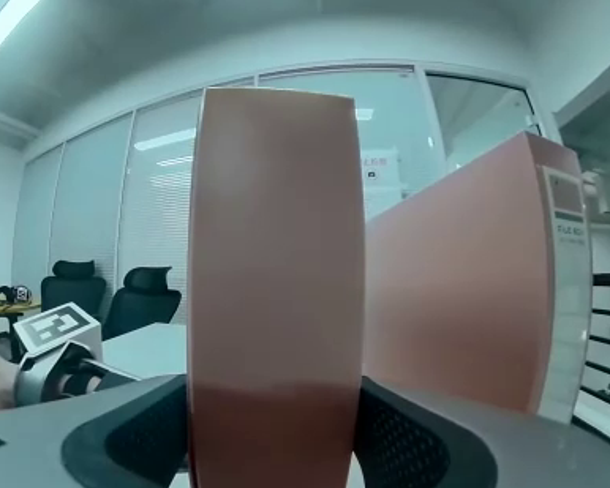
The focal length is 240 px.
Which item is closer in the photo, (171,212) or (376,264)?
(376,264)

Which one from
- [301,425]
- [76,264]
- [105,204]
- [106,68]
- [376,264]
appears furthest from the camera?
[106,68]

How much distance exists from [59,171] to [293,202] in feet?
10.15

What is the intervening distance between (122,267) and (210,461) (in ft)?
6.30

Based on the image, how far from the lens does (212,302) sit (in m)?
0.07

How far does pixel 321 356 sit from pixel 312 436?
0.109 ft

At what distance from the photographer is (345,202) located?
83mm

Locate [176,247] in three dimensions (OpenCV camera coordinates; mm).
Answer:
(-847, 13, 1430)

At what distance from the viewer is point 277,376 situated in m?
0.07

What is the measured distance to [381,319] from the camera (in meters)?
0.26

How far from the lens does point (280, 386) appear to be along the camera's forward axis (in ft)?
0.24

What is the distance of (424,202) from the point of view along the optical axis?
0.637 feet

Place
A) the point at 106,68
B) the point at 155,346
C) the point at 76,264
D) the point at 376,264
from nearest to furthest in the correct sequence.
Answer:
the point at 376,264 → the point at 155,346 → the point at 76,264 → the point at 106,68

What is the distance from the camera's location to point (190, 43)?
5.368 ft

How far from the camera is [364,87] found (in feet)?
4.76

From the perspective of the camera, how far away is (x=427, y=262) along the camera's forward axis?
0.19 meters

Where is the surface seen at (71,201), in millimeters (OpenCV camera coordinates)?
(-2154, -448, 1599)

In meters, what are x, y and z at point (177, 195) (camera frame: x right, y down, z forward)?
(-0.859, -0.349, 1.474)

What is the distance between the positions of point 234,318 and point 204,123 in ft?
0.23

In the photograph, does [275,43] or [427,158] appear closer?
[427,158]

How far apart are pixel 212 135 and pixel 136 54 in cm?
299.0

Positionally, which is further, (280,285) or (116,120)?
(116,120)

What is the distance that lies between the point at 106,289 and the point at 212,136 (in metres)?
2.06
